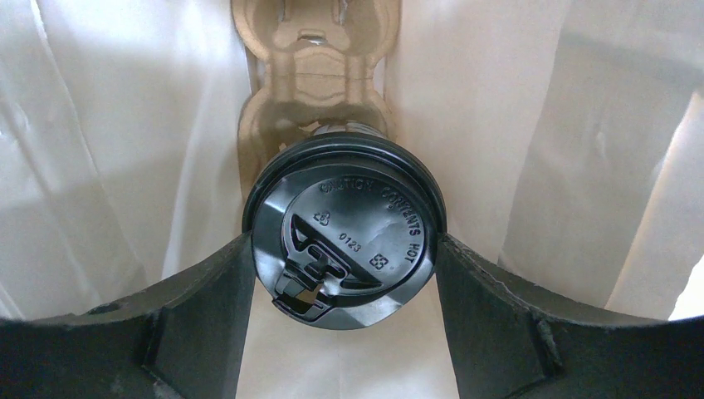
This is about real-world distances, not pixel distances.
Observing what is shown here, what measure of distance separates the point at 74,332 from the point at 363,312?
12.3 centimetres

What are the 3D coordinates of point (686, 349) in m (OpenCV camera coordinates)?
(0.039, 0.017, 0.041)

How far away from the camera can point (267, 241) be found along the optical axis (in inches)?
5.81

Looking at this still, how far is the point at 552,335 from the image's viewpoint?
6.2 centimetres

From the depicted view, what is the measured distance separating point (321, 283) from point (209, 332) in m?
0.067

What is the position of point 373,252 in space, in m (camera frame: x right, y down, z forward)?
(0.010, 0.021, 0.150)

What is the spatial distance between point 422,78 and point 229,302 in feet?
0.579

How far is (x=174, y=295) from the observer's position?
84 mm

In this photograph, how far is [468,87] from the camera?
22.2cm

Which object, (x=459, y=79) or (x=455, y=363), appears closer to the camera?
(x=455, y=363)

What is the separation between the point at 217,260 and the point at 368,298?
73 mm

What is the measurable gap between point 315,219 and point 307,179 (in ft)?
0.059

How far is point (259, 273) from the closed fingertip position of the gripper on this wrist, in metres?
0.041

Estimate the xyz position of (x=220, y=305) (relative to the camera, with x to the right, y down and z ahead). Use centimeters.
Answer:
(-3.7, 3.0, 10.2)

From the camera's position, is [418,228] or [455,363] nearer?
[455,363]

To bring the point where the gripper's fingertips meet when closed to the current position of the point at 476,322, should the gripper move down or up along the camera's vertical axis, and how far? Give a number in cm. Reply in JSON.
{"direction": "down", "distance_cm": 1.7}

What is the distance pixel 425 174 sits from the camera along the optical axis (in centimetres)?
14.4

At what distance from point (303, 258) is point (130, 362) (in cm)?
9.3

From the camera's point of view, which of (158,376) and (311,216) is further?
(311,216)

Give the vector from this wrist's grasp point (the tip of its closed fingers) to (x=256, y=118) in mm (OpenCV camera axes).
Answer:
(-59, -70, 83)

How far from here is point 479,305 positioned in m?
0.096

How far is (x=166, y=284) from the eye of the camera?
9.2cm

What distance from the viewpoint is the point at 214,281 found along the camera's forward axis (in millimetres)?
97

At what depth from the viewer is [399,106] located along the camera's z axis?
9.19 inches

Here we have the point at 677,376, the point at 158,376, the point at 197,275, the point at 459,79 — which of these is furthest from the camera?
the point at 459,79

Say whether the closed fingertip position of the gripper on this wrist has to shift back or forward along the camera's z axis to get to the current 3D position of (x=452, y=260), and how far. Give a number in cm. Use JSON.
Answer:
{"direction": "back", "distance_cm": 2.8}

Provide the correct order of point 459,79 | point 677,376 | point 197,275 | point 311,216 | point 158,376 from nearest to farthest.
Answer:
point 677,376 < point 158,376 < point 197,275 < point 311,216 < point 459,79
